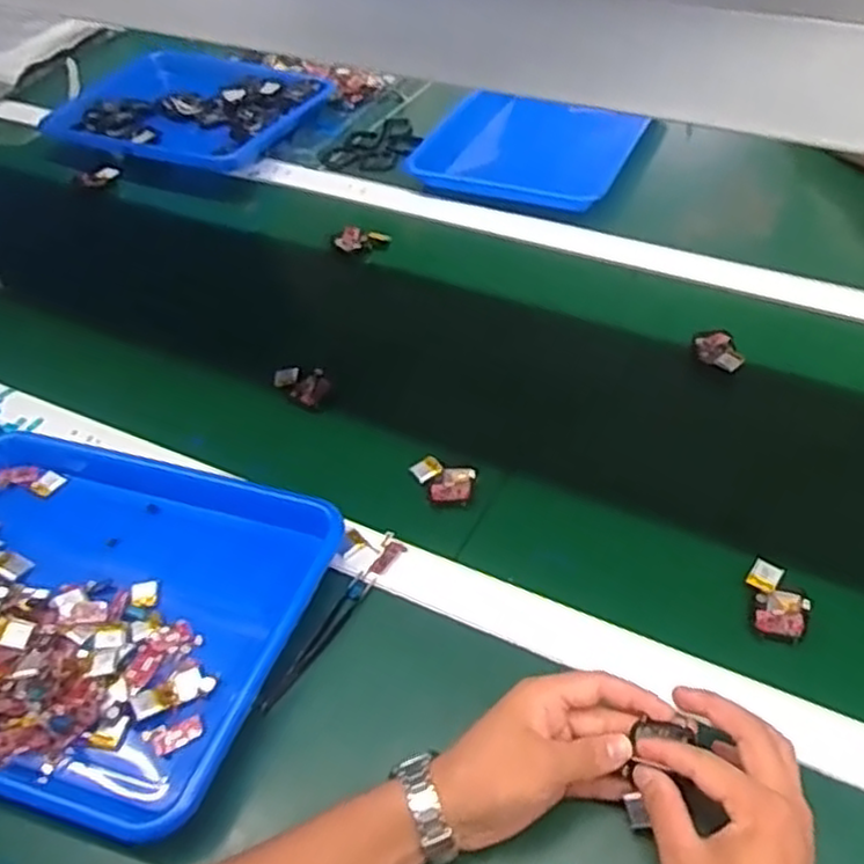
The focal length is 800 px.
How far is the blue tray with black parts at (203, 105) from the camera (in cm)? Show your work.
Edge pixels: (40, 129), (331, 86)
Real size ≈ 40.7 cm
Size in pixels = sqrt((331 - 40)^2 + (129 - 86)^2) = 294 px
Distance from the camera = focal length * real size / size in pixels = 800 * 40.7 / 294 = 110.7 cm
